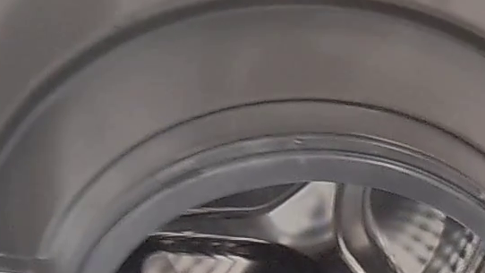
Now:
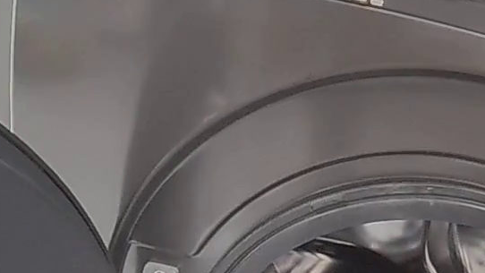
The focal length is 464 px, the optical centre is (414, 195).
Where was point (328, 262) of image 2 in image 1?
[243, 265]
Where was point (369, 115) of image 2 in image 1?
[216, 58]
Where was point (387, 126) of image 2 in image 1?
[239, 71]
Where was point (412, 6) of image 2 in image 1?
out of view
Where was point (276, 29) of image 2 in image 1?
out of view
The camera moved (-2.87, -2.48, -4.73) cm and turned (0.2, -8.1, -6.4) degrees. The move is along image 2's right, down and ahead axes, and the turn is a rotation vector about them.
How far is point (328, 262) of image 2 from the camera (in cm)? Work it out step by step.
Match in image 1: (243, 265)
Lens distortion: too large to triangulate
Estimated depth ≈ 63.0 cm
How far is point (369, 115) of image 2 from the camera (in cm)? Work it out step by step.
Match in image 1: (216, 58)
Lens distortion: too large to triangulate
Estimated depth ≈ 25.3 cm
